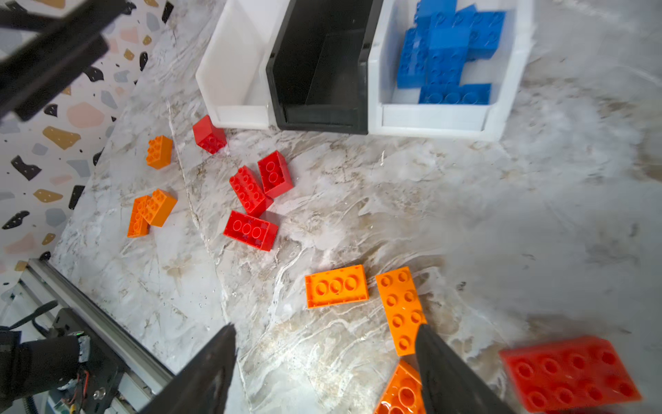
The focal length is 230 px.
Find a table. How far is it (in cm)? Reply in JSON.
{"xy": [519, 215], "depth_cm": 20.7}
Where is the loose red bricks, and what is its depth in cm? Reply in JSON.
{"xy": [251, 229], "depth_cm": 28.3}
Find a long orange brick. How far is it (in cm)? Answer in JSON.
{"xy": [399, 309], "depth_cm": 20.3}
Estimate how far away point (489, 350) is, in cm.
19.0
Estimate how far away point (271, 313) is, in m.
0.268
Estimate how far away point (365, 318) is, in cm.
23.0
